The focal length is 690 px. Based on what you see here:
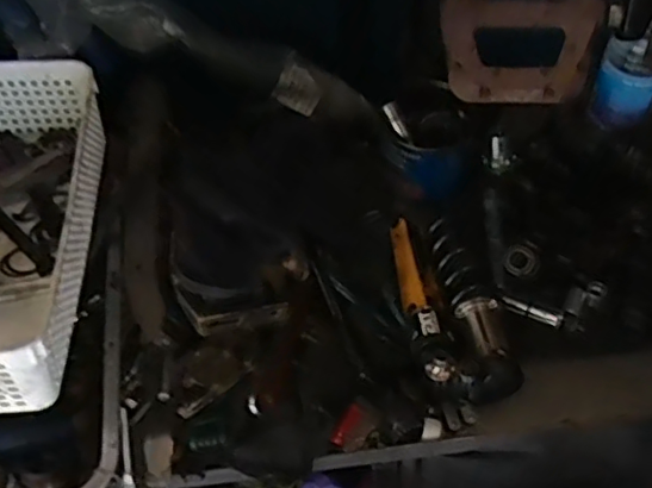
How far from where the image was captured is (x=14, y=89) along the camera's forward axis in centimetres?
69.8

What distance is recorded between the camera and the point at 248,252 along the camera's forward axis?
2.040ft

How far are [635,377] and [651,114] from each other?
1.314 ft

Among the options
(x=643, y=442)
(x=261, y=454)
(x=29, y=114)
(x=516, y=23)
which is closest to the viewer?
(x=516, y=23)

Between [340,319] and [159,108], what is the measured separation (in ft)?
0.852

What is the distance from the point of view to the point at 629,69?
0.738 meters

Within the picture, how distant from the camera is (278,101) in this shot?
2.548ft

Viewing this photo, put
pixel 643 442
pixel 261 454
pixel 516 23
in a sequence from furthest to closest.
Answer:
pixel 643 442 > pixel 261 454 > pixel 516 23

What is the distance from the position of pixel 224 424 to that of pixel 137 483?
0.081m

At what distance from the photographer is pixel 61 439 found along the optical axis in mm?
548

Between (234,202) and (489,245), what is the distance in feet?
0.900

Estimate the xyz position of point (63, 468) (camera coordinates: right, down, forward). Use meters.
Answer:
(-0.191, 0.166, 0.531)

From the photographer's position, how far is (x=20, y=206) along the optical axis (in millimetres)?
655

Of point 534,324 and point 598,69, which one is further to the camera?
point 598,69

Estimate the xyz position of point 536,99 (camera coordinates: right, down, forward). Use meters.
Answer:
(0.134, -0.092, 0.434)

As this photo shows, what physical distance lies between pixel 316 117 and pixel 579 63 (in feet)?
1.349

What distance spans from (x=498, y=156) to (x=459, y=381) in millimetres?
303

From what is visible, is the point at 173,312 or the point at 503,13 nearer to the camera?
the point at 503,13

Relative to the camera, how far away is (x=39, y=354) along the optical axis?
0.470 m

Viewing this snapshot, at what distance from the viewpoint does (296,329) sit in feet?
2.076

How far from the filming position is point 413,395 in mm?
611

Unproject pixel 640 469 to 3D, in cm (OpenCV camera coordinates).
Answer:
(33.5, 24.1, 69.2)

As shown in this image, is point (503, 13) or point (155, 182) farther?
point (155, 182)
